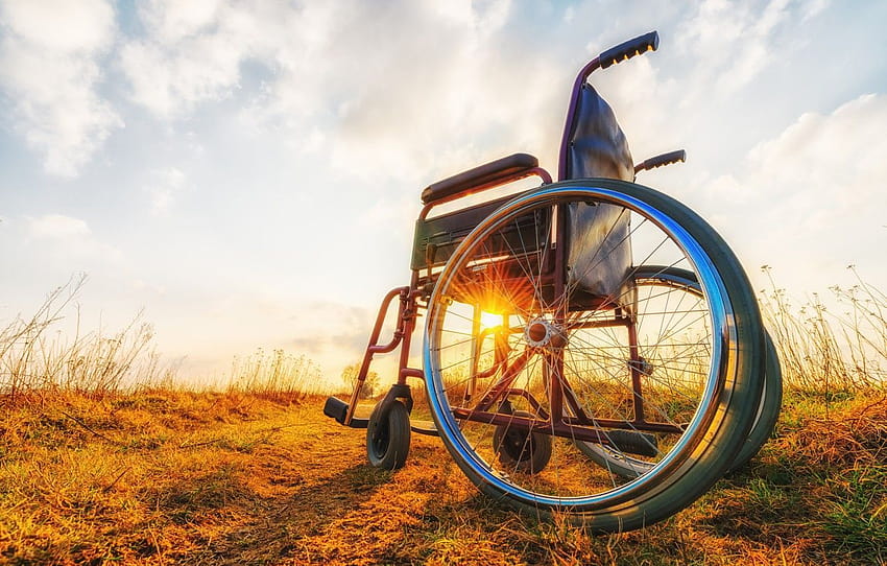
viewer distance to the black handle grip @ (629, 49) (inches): 33.7
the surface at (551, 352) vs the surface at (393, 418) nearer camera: surface at (551, 352)
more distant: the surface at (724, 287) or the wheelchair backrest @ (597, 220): wheelchair backrest @ (597, 220)
